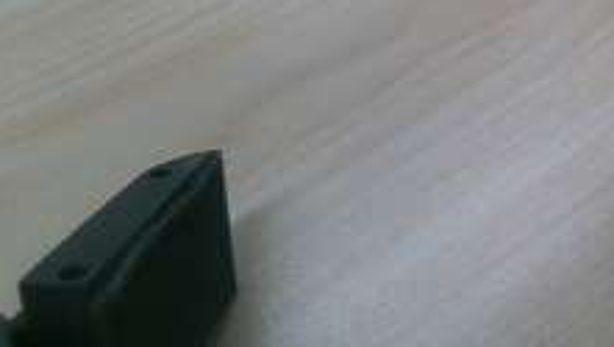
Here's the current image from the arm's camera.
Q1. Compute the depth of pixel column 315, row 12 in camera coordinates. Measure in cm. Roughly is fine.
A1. 13 cm.

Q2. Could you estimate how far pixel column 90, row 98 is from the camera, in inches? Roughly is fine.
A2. 5 in.

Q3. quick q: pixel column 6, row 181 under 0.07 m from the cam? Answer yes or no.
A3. No.

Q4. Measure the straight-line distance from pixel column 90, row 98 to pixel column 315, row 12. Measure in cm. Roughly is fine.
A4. 5 cm.

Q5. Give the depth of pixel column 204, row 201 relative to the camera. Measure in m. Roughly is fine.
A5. 0.09 m.

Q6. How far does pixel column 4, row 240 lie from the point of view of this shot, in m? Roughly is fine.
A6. 0.12 m.

